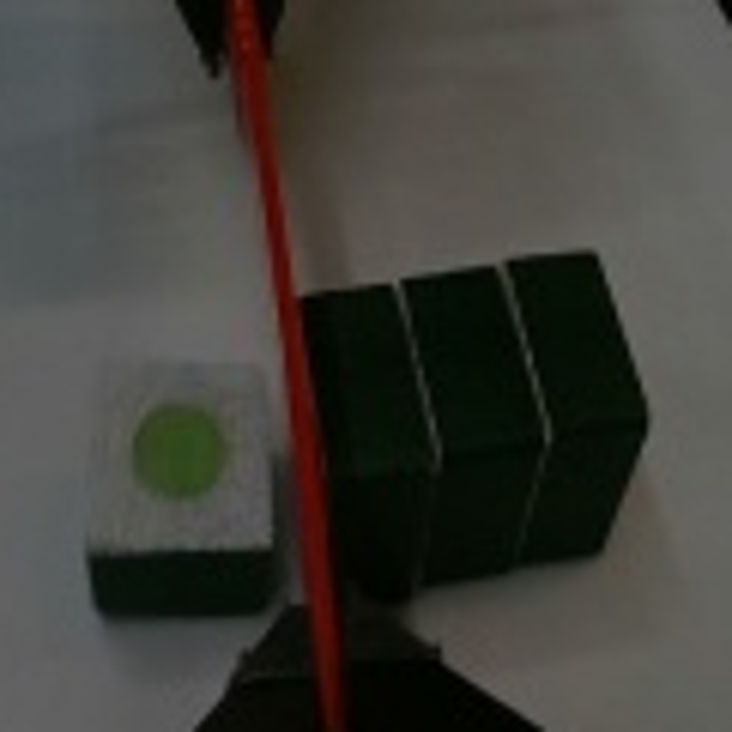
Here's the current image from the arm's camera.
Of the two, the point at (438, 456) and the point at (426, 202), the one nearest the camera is the point at (438, 456).
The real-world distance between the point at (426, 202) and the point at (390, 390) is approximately three inches.
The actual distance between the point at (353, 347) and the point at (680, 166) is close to five inches.
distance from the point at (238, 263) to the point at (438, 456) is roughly three inches
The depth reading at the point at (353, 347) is seven inches.
